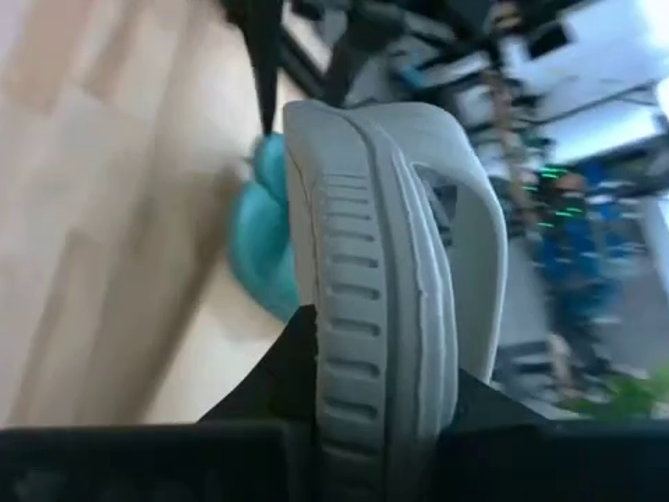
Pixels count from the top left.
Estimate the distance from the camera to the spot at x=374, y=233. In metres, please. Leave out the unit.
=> 0.07
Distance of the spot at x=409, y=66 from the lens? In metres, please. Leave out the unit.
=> 4.16
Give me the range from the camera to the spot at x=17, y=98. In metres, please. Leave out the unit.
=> 0.34
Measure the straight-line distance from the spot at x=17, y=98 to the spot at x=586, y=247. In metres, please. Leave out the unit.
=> 5.22
